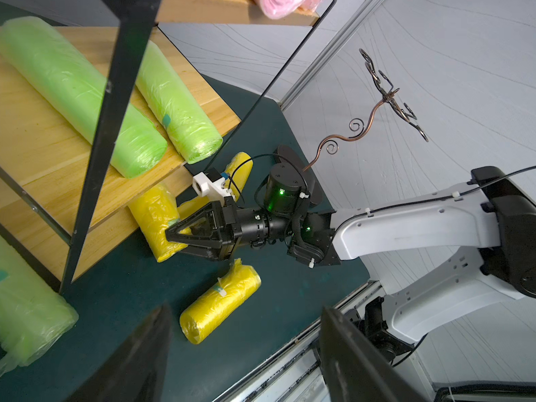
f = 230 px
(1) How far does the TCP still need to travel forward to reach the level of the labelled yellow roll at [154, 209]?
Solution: 230mm
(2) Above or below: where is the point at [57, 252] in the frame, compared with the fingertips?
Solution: above
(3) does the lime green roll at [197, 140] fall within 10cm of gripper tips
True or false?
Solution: false
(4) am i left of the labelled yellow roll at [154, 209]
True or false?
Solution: false
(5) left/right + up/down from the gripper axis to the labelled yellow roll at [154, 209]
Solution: 138mm to the left, 87mm down
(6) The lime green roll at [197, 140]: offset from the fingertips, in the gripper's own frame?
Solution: 55mm to the left, 21mm up, 189mm forward
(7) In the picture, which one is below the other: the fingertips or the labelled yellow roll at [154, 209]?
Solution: the fingertips
